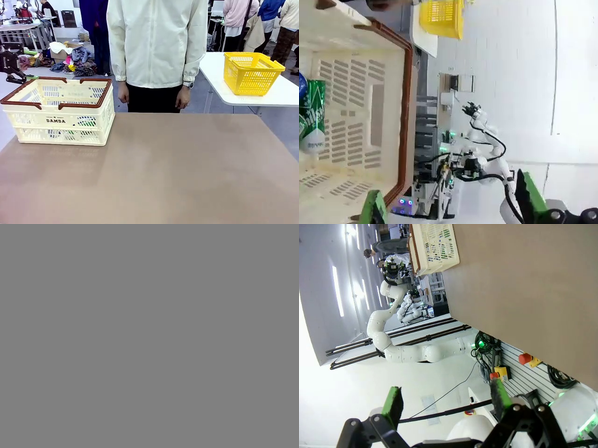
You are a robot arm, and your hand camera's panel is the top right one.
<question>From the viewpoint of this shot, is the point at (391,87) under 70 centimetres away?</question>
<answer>yep</answer>
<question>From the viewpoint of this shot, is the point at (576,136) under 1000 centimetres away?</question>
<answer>yep</answer>
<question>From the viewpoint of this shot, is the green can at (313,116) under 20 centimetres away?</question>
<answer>nope</answer>
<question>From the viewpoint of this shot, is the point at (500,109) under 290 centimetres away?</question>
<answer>nope</answer>
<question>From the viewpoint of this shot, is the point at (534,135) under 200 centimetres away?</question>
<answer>nope</answer>
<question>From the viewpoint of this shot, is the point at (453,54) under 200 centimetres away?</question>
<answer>nope</answer>
